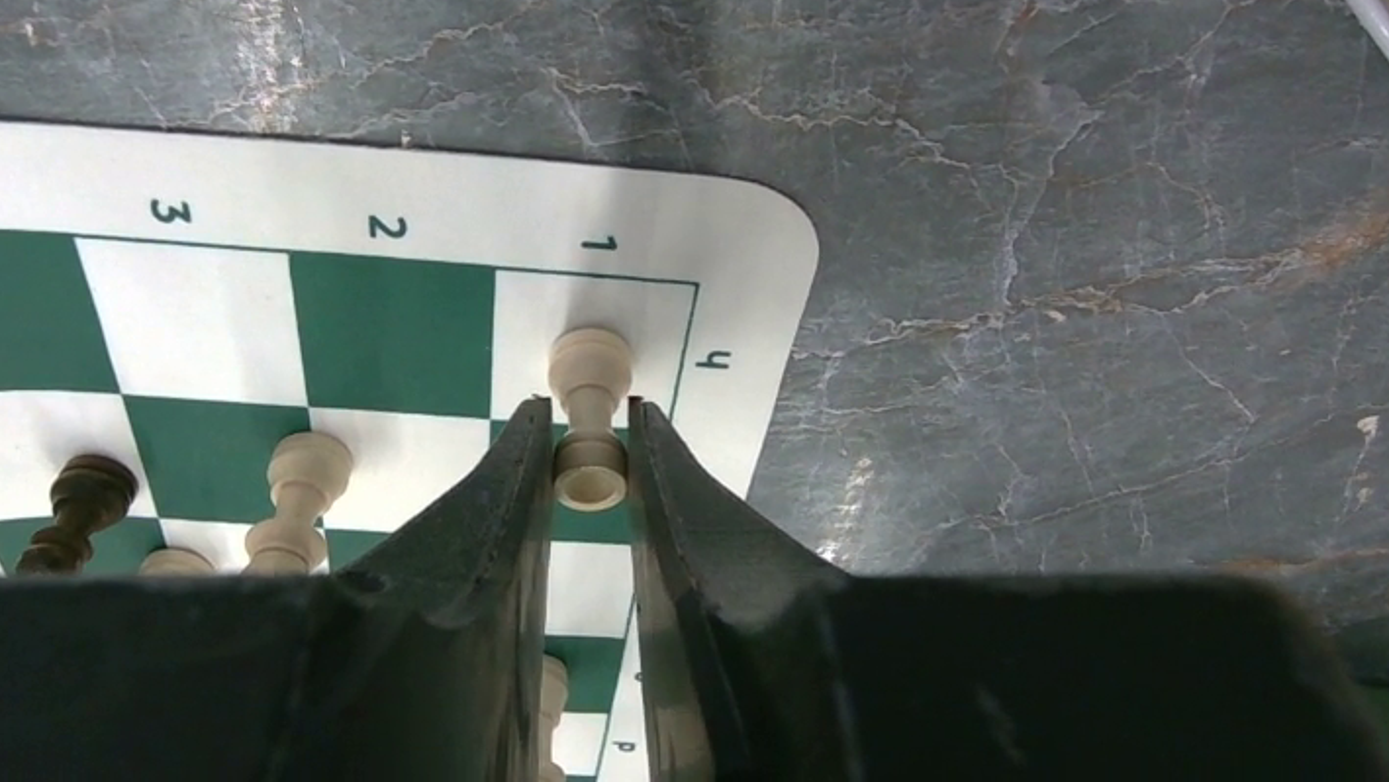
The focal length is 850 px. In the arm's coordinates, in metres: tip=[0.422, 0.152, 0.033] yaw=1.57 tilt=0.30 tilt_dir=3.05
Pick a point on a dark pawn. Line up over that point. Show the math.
Dark pawn: pixel (93, 492)
Spot straight below the gripper: (588, 409)
Gap right in the image ≈ -0.102 m
Gap up in the image ≈ -0.028 m
Image right, in the arm's axes = (cos(yaw), sin(yaw)) = (cos(1.57), sin(1.57)) = (0.001, 1.000)
Image up, in the arm's axes = (-sin(yaw), cos(yaw)) = (-1.000, 0.001)
Move = gap right × image right + gap up × image up = -0.102 × (0.001, 1.000) + (-0.028) × (-1.000, 0.001) = (0.028, -0.102) m
Target = tip + move = (0.422, 0.152) + (0.028, -0.102) = (0.450, 0.050) m
Distance to move = √(0.028² + (-0.102)²) = 0.106 m
Lined up to begin with (within 0.02 m)? 0.106 ≥ 0.02, so no
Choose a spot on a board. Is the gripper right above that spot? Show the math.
Board: pixel (149, 300)
Spot straight below the gripper: (588, 409)
Gap right in the image ≈ -0.081 m
Gap up in the image ≈ 0.014 m
Image right, in the arm's axes = (cos(yaw), sin(yaw)) = (cos(1.57), sin(1.57)) = (0.001, 1.000)
Image up, in the arm's axes = (-sin(yaw), cos(yaw)) = (-1.000, 0.001)
Move = gap right × image right + gap up × image up = -0.081 × (0.001, 1.000) + 0.014 × (-1.000, 0.001) = (-0.014, -0.081) m
Target = tip + move = (0.422, 0.152) + (-0.014, -0.081) = (0.408, 0.071) m
Distance to move = √((-0.014)² + (-0.081)²) = 0.082 m
Lined up (within 0.02 m)? 0.082 ≥ 0.02, so no
